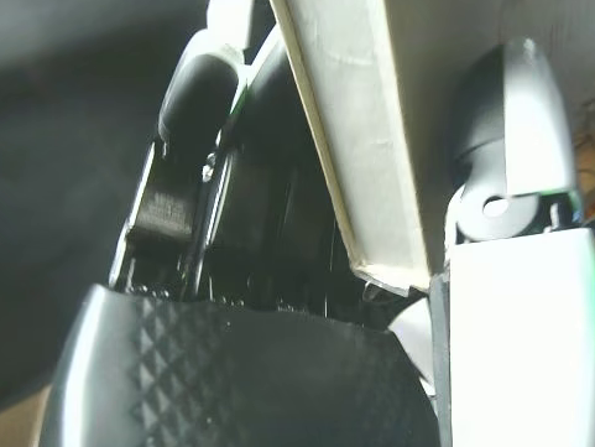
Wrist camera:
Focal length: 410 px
how far away is point (x=130, y=56) from the camera in this shot
I need it in meters. A rough figure will do. Number only.
=> 0.73
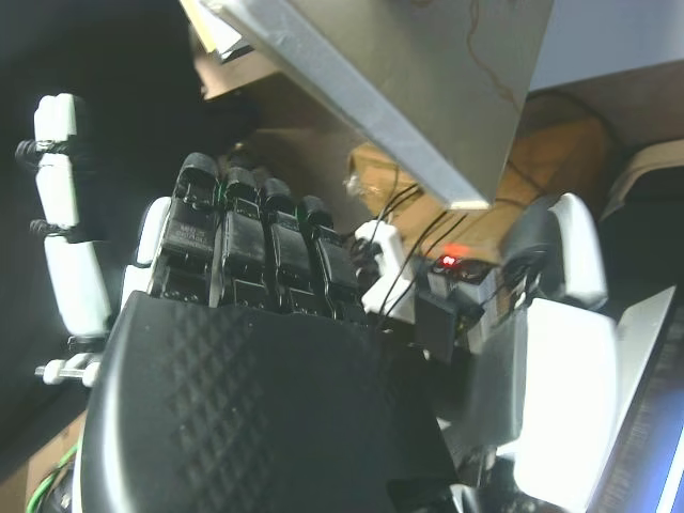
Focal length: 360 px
how far away is point (x=595, y=111) from the camera in this shot
I need it in meters. A rough figure will do. Number only.
=> 0.73
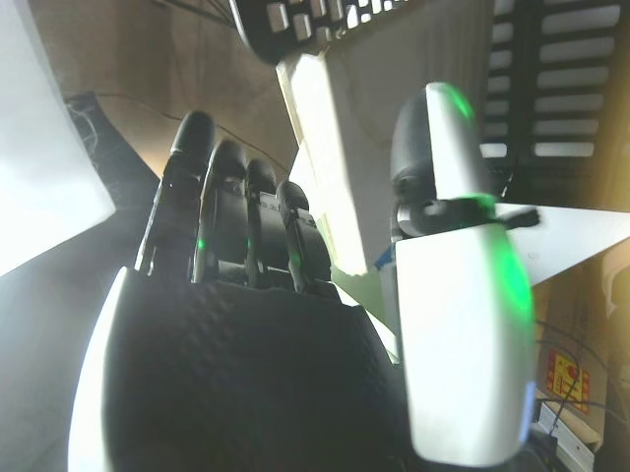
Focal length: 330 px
how far away is point (x=85, y=147) from the camera in this shot
I need it in meters. A rough figure will do. Number only.
=> 0.58
